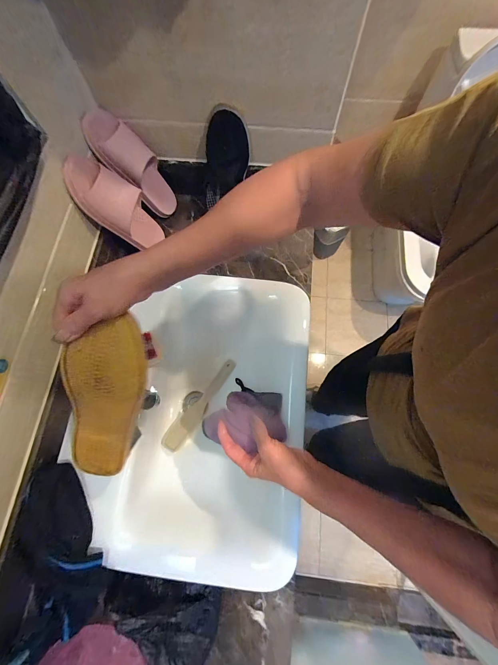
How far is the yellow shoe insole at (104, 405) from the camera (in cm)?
32.3
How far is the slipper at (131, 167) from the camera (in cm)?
62.5
